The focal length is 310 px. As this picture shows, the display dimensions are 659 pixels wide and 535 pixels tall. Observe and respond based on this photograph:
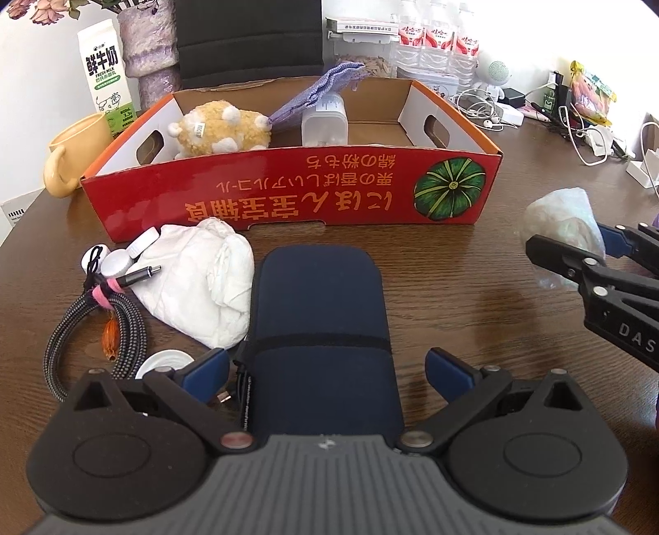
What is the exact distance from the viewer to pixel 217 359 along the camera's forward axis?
12.4 cm

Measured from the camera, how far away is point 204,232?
7.82 inches

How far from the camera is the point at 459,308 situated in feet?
0.615

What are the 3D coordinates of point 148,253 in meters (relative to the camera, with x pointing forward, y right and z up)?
(0.199, -0.133, 0.016)

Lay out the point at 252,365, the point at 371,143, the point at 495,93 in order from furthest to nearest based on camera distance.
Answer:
the point at 495,93 > the point at 371,143 > the point at 252,365

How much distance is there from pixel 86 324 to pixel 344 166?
217 millimetres

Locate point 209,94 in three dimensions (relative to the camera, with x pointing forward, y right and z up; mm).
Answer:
(328, -153, 235)

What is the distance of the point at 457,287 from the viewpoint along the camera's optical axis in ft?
0.652

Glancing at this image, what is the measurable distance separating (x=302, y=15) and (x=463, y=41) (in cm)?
31.5

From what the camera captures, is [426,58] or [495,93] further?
[495,93]

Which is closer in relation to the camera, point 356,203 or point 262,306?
point 262,306

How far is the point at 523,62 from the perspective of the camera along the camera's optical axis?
0.474 metres

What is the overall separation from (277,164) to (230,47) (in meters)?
0.398

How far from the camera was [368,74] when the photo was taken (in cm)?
44.1

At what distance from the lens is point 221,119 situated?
8.59 inches

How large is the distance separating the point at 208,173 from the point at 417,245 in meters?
0.159

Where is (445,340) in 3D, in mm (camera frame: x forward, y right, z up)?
(172, 71, -39)

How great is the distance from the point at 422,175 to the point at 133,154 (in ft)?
0.860

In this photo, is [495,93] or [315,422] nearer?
[315,422]

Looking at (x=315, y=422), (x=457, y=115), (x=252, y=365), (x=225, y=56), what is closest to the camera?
(x=315, y=422)

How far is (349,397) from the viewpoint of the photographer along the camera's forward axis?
0.392 feet

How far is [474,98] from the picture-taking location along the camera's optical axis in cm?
47.8

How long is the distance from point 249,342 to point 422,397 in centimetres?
9.5
